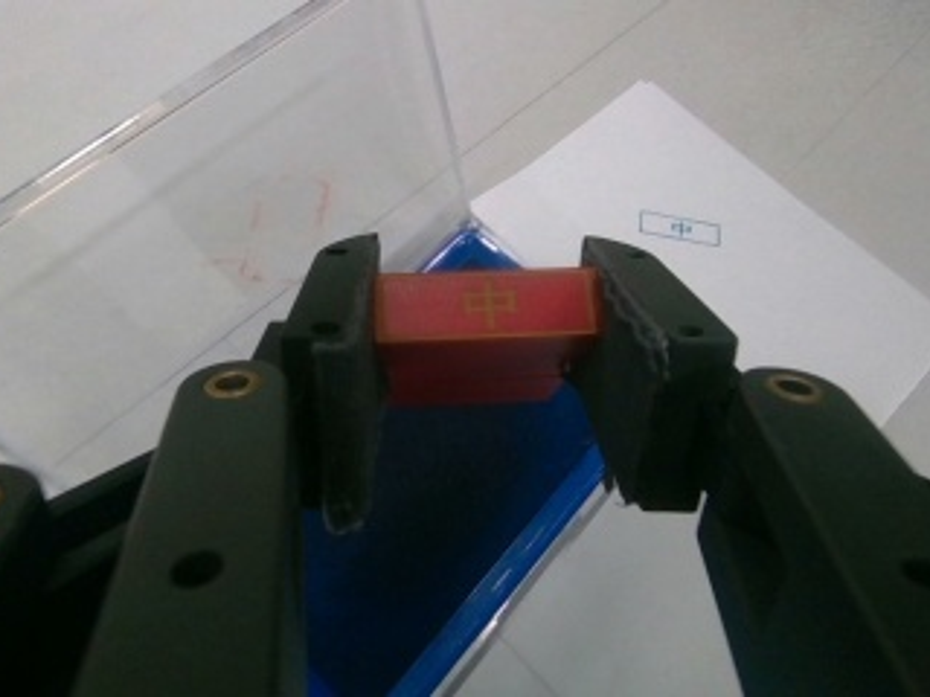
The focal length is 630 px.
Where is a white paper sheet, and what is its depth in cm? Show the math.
Position in the image: (643, 181)
Opposite edges: (557, 149), (893, 412)
Size in the image = √((893 - 557)² + (412 - 149)²) = 427 px
True size ≈ 14.7 cm
Depth = focal length · true size / size in the image = 630 · 14.7 / 427 = 21.7 cm
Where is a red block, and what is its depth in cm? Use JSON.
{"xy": [483, 332], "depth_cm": 9.8}
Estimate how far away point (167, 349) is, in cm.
17.4
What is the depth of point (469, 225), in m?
0.205
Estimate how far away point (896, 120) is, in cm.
26.2
